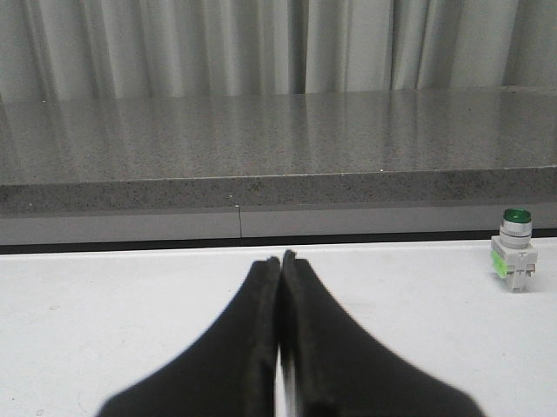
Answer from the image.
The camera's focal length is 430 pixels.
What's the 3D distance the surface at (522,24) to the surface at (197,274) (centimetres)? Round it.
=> Somewhere around 106 cm.
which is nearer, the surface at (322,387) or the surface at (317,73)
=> That's the surface at (322,387).
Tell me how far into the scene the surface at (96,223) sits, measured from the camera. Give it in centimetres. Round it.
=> Roughly 54 cm from the viewpoint.
